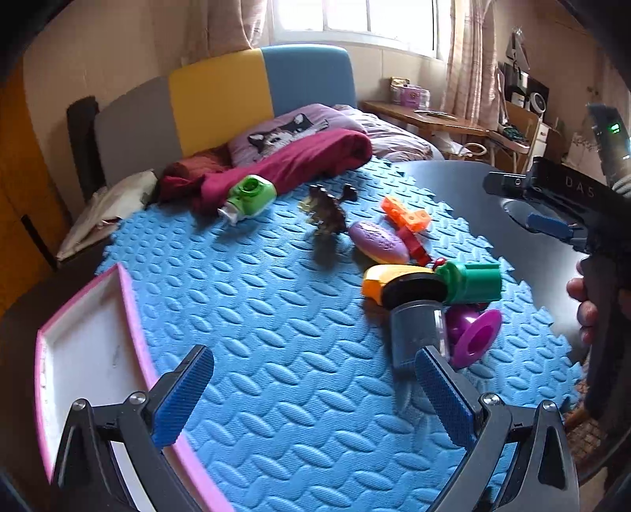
**Question:** Find the real distance, not the image one, between the purple egg at pixel (378, 242) and the green cylinder at pixel (471, 281). Reply in plain English.
**Answer:** That's roughly 0.099 meters.

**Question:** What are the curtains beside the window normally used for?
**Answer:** Blocking light and providing privacy

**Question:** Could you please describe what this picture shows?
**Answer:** A robotic gripper is positioned over a textured foam mat holding a dinosaur figure and various colourful plastic objects, with pillows, a window and a desk in the background.

**Question:** Quick check: how far is the point at pixel (475, 335) from the dark red cloth at pixel (299, 166)? Reply in plain English.
**Answer:** About 0.319 meters, straight-line.

**Question:** Which of the blue foam mat at pixel (256, 299) and the dark red cloth at pixel (299, 166) is at the front, depth-wise? Reply in plain English.
**Answer:** The nearer one is the blue foam mat.

**Question:** Nearer to camera: the yellow-blue headboard at pixel (256, 91), or the point at pixel (475, 335)? Reply in plain English.
**Answer:** That's the point at pixel (475, 335).

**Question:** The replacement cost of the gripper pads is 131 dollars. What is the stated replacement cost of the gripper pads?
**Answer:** The stated replacement cost is 131 dollars.

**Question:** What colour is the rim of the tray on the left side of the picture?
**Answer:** The rim of the tray is pink.

